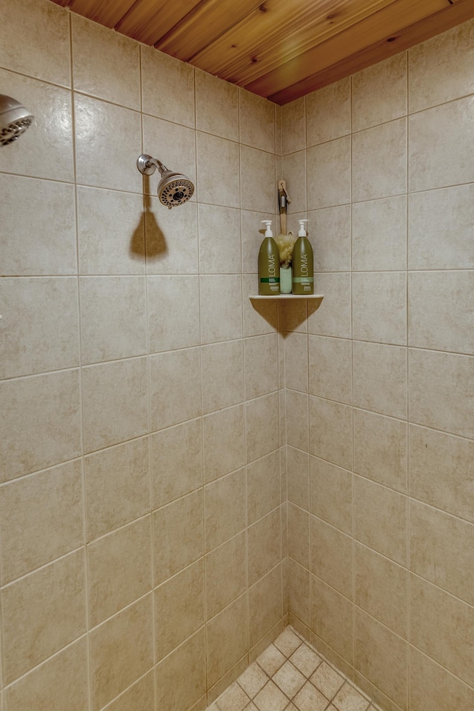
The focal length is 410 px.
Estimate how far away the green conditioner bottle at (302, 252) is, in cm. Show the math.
Endpoints: (302, 219), (302, 295)
True size ≈ 27.4 cm
Size in pixels = 295 - 219 = 76 px
Distance from the camera = focal length * true size / size in pixels = 410 * 27.4 / 76 = 147.8 cm
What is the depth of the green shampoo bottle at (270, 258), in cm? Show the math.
Endpoints: (268, 220), (269, 296)
True size ≈ 27.4 cm
Size in pixels = sqrt((269 - 268)^2 + (296 - 220)^2) = 76 px
Distance from the camera = focal length * true size / size in pixels = 410 * 27.4 / 76 = 147.8 cm
